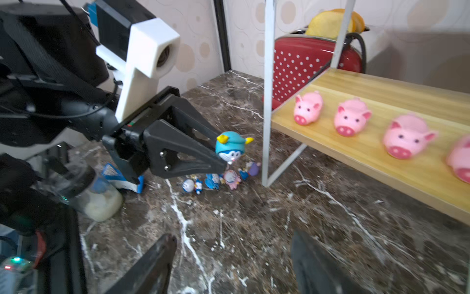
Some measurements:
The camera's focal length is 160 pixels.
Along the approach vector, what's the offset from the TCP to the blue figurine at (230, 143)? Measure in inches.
2.8 inches
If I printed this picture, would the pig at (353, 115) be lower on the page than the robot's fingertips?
No
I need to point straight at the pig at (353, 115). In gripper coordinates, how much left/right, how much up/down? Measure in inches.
Right 5.1 inches, then up 1.4 inches
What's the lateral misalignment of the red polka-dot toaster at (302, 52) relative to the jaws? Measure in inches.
Right 5.9 inches
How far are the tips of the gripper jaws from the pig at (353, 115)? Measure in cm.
17.5 centimetres
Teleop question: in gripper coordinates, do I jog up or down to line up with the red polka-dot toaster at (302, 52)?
Up
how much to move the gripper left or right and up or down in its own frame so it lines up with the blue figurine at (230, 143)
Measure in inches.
Left 0.2 inches, then up 0.9 inches
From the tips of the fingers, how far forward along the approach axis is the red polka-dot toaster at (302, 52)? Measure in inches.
13.9 inches
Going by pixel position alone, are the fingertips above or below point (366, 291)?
Above
